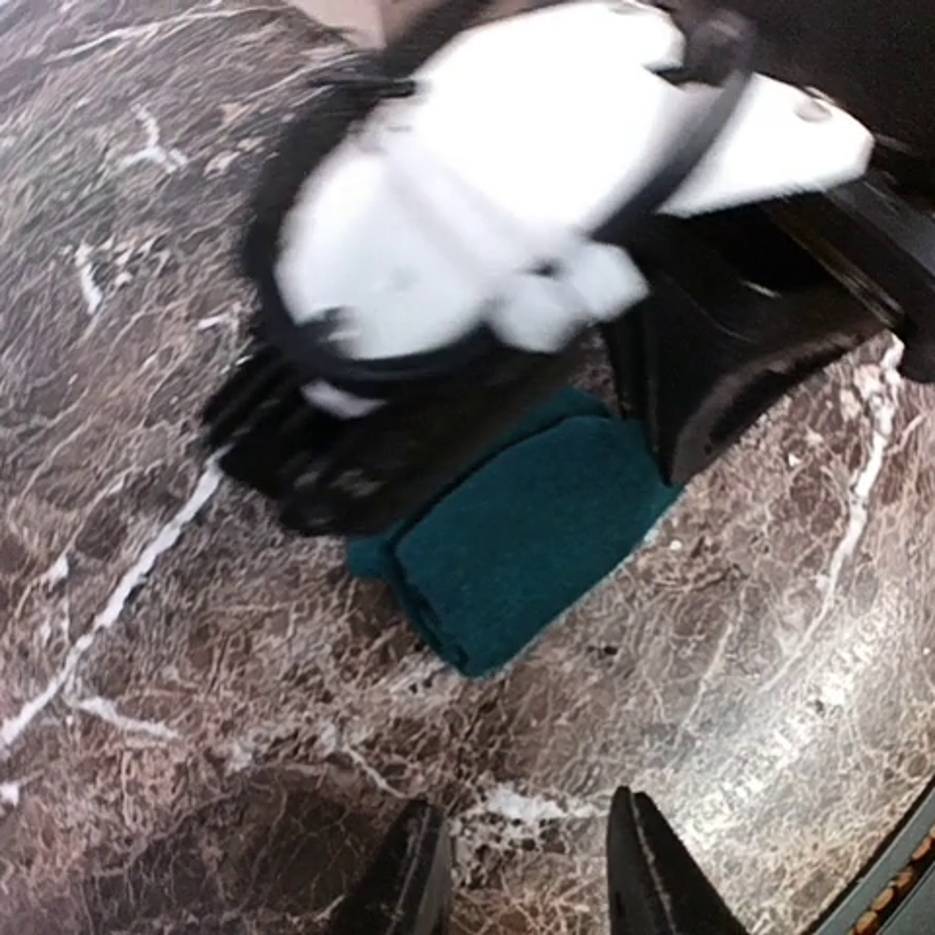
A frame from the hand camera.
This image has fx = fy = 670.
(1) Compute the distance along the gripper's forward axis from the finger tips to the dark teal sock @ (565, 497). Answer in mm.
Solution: 80
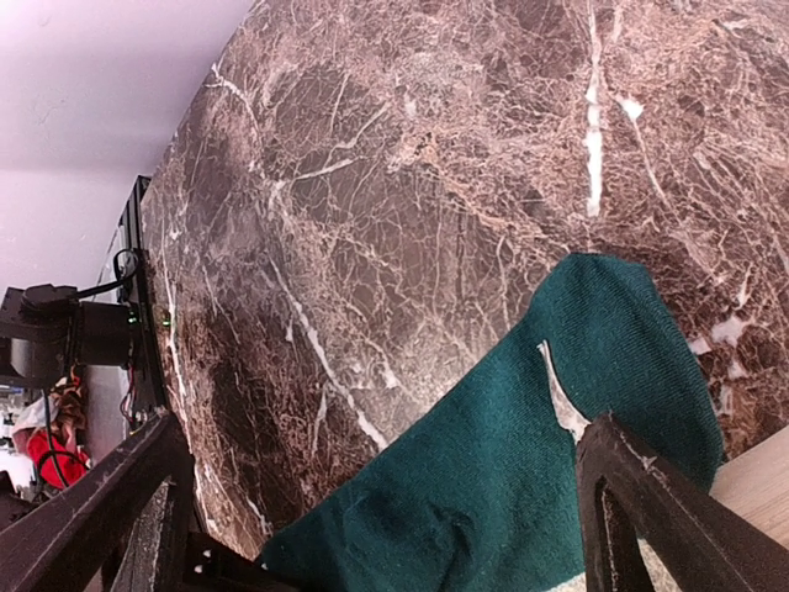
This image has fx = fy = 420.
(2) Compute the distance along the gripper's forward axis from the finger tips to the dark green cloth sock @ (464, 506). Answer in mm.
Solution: 22
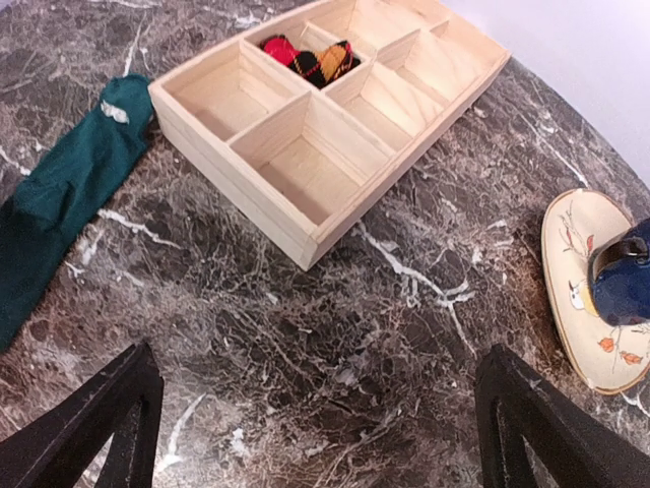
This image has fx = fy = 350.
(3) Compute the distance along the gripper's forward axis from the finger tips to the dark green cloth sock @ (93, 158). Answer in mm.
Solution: 169
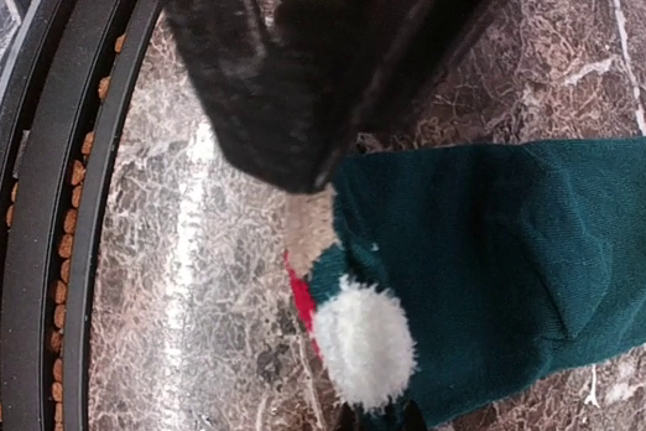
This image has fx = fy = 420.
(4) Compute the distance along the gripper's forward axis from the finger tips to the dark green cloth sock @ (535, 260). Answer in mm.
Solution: 51
